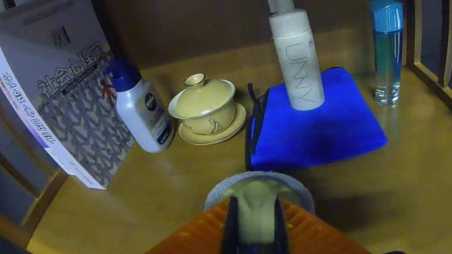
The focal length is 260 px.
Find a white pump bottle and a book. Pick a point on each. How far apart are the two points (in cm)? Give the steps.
White pump bottle: pixel (296, 64), depth ≈ 28.1 cm
Book: pixel (62, 88), depth ≈ 23.4 cm
Offset across the image ≈ 25.9 cm
Depth offset = 28.1 - 23.4 = 4.7 cm
Distance = √(offset across the image² + depth offset²) = √(25.9² + 4.7²) = 26.3 cm
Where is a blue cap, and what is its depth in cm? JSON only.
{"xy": [123, 76], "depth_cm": 26.5}
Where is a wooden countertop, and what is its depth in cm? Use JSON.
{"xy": [437, 192], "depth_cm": 17.0}
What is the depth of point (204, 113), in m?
0.271
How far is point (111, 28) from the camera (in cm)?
35.1
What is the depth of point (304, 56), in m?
0.276
